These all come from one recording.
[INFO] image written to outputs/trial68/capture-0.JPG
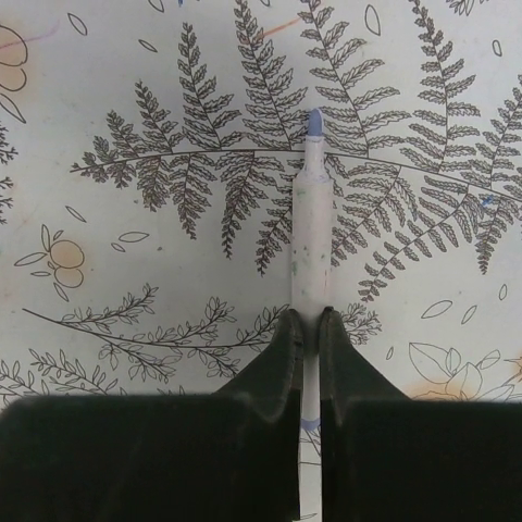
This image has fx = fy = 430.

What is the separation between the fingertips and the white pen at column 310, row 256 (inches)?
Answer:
0.9 inches
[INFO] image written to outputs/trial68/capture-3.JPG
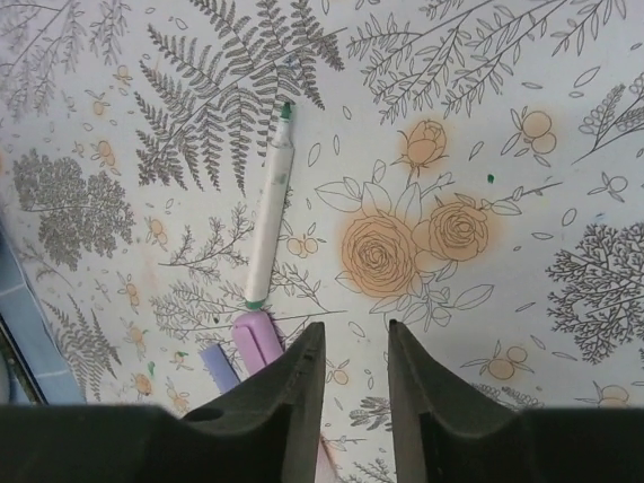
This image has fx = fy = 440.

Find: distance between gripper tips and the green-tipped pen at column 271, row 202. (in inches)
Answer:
4.3 inches
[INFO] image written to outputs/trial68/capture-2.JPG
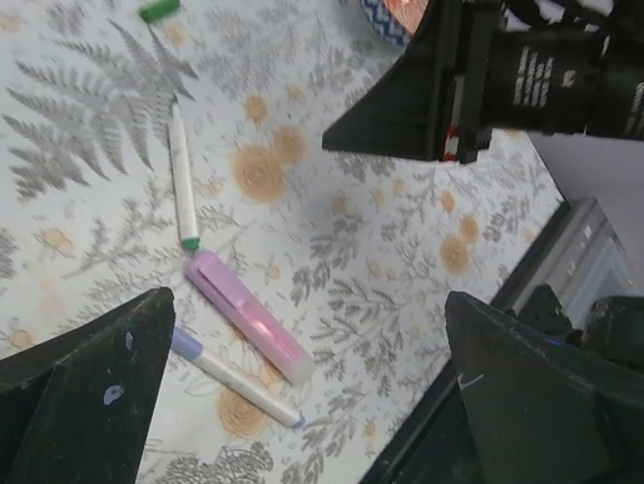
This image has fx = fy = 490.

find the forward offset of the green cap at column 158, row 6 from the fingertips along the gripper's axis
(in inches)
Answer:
10.9 inches
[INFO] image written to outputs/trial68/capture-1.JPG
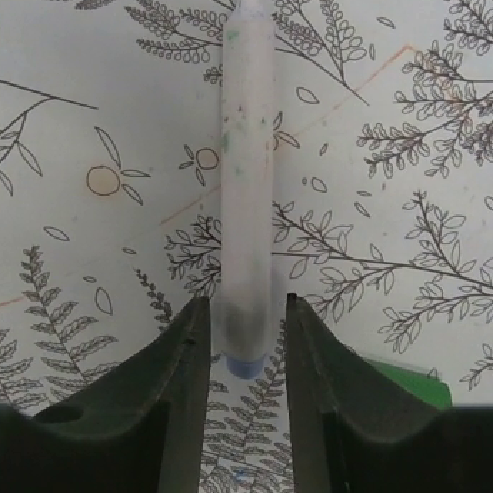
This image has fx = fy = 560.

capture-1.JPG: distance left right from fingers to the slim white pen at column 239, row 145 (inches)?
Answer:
0.1 inches left
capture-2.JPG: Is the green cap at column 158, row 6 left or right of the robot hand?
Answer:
Left
